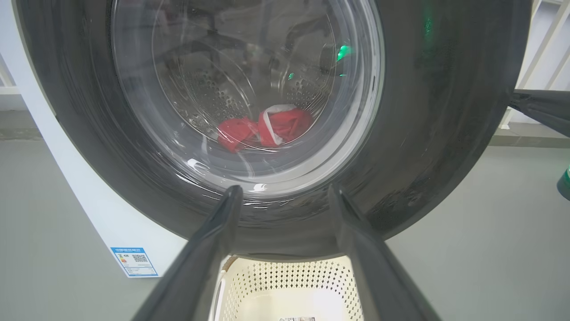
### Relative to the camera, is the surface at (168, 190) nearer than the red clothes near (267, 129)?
yes

